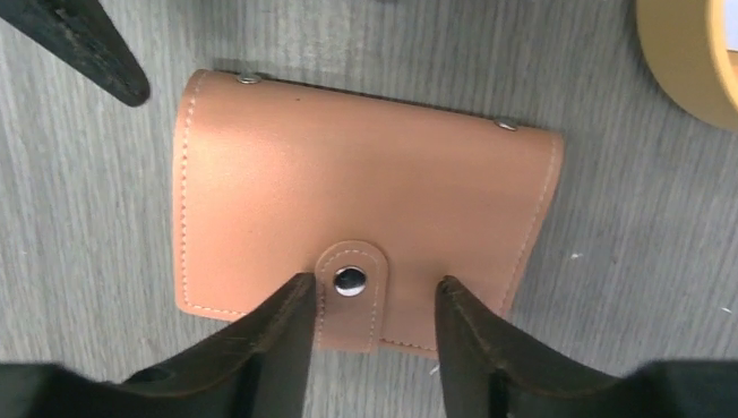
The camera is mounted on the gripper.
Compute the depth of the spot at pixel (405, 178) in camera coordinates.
13.4 centimeters
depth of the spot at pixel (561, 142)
13.3 centimeters
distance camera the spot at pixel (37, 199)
16.6 centimeters
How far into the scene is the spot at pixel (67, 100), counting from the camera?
15.4 centimeters
